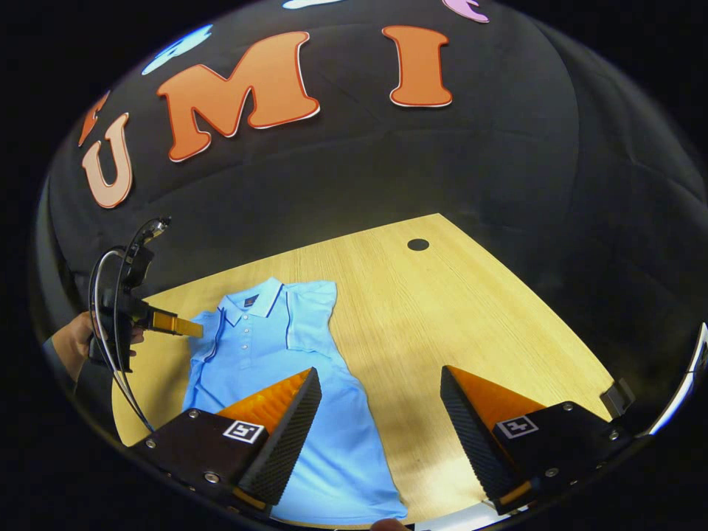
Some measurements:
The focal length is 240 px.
Comparing the spot at pixel <286, 226> and the table located at <460, 324>, the smaller distance from the camera belongs to the table located at <460, 324>.
A string stretched from the spot at pixel <399, 198> to the table located at <460, 324> would measure 39cm.
Looking through the camera, the shirt located at <284, 368> is about 32cm away.
From the viewpoint of this photo, the spot at pixel <399, 198> is 58cm away.
The picture puts the spot at pixel <321, 415> at a depth of 25cm.
The direct distance between the spot at pixel <286, 226> and the shirt located at <284, 368> works out to 39cm.
